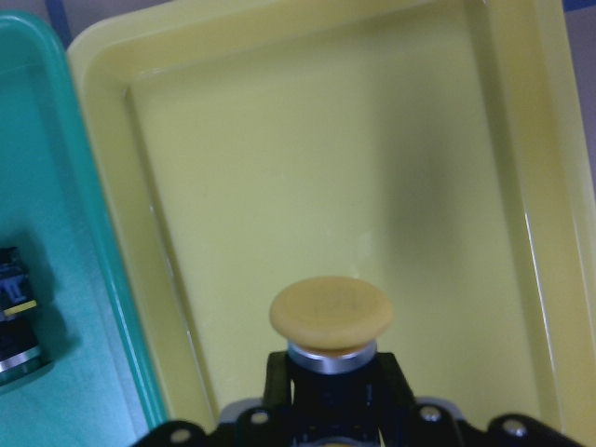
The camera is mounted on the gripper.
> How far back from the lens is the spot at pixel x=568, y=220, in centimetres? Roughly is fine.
~24 cm
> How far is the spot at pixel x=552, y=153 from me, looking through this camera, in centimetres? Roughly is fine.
~24 cm
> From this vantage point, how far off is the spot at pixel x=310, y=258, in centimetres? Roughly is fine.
~26 cm
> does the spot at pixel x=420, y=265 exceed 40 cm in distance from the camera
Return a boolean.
false
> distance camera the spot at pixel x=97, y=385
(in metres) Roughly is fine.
~0.27 m
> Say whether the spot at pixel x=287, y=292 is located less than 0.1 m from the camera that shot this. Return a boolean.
false
